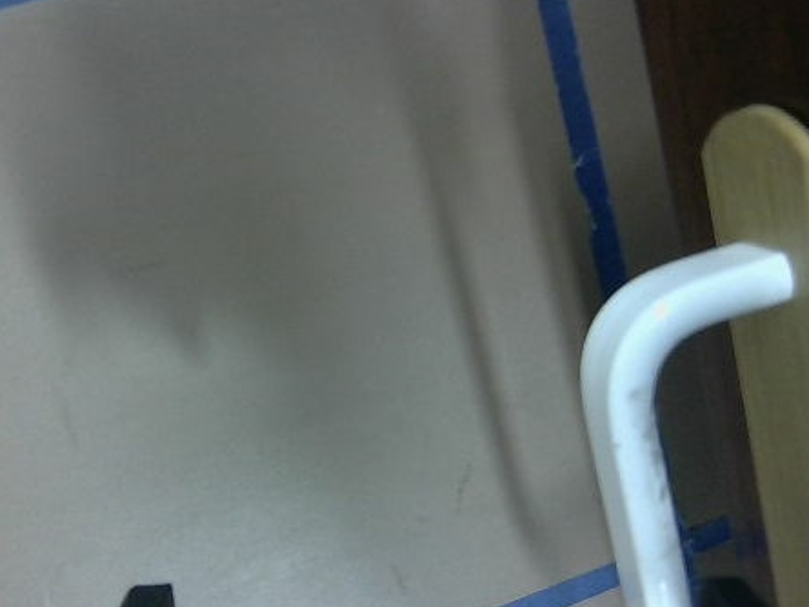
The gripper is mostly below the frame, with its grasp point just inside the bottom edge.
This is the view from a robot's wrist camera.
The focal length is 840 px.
- I'm aiming for the white bent handle at [649, 457]: left or right from here?
- right
- Could you estimate how far the white bent handle at [649, 457] is from the camera?
- roughly 0.168 m
- up or down in the picture so the gripper points at the white bent handle at [649, 457]
- up
